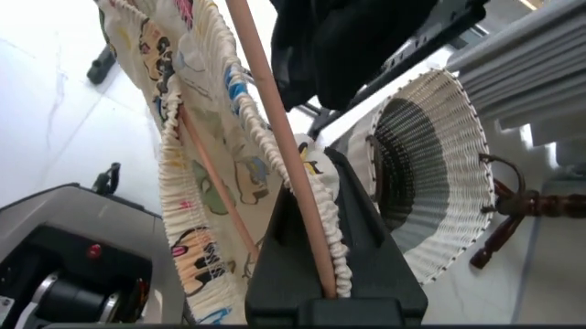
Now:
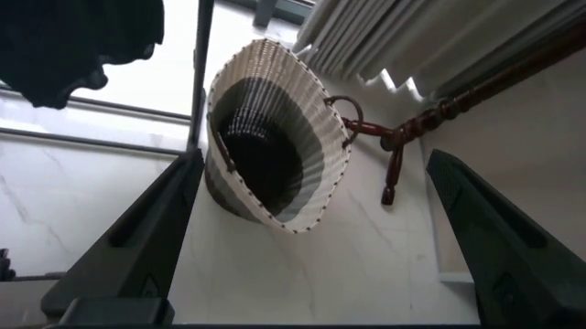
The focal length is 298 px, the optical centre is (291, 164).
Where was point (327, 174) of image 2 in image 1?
[448, 227]
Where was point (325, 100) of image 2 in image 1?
[481, 156]
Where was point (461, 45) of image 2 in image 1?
out of view
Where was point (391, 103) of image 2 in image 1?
[520, 161]
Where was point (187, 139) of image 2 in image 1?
[308, 130]
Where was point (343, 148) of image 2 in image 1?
[482, 212]
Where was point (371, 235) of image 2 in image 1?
[447, 290]
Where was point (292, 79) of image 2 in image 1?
[448, 117]
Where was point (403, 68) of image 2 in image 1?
[555, 129]
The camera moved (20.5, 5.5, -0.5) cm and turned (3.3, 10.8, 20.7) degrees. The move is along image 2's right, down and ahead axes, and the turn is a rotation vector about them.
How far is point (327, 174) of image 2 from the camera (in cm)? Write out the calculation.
Same point in image 1: (448, 227)
Lens distortion: small
Corrected for the turn = (448, 227) rotated by (-3.3, -10.8, -20.7) degrees = (398, 193)
Disparity in x = 398 − 327 = 71 px
Pixels from centre = 398 − 291 = 107 px
Depth = (focal length × move right − pixels from centre × move ahead) ÷ disparity = (298 × 20.5 − 107 × (-0.5)) ÷ 71 = (6109 − (-53.5)) ÷ 71 = 6162.5 ÷ 71 = 86.8 cm
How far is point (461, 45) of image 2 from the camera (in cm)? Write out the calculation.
Same point in image 1: out of view, so can't triangulate
Depth by eye ≈ 123.7 cm
